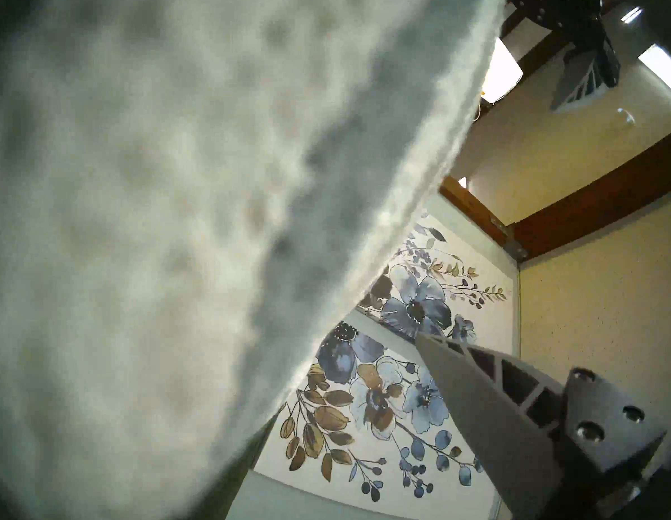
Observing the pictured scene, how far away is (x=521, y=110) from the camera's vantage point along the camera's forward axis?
10.995 ft

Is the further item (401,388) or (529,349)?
(529,349)

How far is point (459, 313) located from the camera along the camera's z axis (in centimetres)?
147.6

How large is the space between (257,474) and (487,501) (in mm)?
1166

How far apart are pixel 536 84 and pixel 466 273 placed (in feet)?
12.013

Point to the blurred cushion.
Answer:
[127, 221]

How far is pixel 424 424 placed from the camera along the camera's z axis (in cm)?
111.0

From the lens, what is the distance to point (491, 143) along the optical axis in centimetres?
363.8

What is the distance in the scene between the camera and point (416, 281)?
4.635ft

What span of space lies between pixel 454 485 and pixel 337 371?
2.581 feet

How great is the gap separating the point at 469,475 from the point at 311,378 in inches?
36.69

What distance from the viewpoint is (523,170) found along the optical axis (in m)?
2.730

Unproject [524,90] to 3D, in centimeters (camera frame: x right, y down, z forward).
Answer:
(277.8, -247.9, 349.6)

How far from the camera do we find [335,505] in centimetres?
83.9

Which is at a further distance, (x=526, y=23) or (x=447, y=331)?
(x=526, y=23)

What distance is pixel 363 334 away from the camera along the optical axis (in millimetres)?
1148

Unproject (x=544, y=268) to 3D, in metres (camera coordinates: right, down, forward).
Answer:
(1.543, 0.060, 1.881)

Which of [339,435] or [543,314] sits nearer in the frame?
[339,435]
